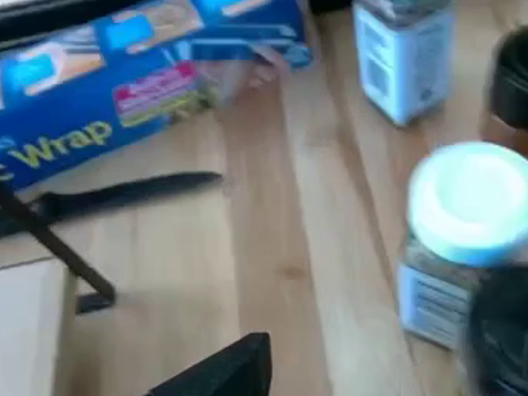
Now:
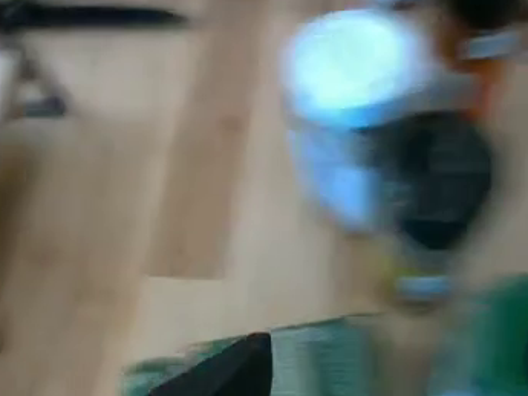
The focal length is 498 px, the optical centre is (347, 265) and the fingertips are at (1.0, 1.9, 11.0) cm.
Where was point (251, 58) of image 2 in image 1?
[289, 199]
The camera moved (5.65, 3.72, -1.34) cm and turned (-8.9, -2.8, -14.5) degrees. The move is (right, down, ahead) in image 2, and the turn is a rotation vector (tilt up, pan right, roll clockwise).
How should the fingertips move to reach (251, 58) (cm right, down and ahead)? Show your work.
Same point in image 1: (289, 199)
Lens distortion: small
With the camera's turn undone = (289, 199) rotated by (8.9, 2.8, 14.5) degrees = (341, 109)
Shift in x = 341 - 251 = 90 px
Pixels from centre = 341 - 347 = -6 px
Depth = (focal length * move right - pixels from centre * move ahead) / shift = (498 * 5.65 - (-6) * (-1.34)) / 90 = (2813.7 - 8.04) / 90 = 2805.66 / 90 = 31.2 cm
Right of the camera = (x - centre x) * depth / focal length = (251 - 347) * 31.2 / 498 = -6.0 cm
Down from the camera = (y - centre y) * depth / focal length = (58 - 265) * 31.2 / 498 = -13.0 cm
Offset = (right, down, depth) - fingertips = (-6.0, -13.0, 31.2) - (1.0, 1.9, 11.0) = (-7.0, -14.9, 20.2) cm
Between the fingers? no
